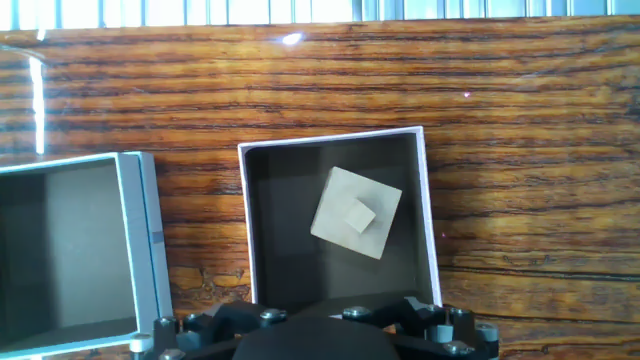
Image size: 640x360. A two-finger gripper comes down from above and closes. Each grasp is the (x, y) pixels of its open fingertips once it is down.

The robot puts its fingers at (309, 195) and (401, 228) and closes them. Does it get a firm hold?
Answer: Yes

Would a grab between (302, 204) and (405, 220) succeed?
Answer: Yes

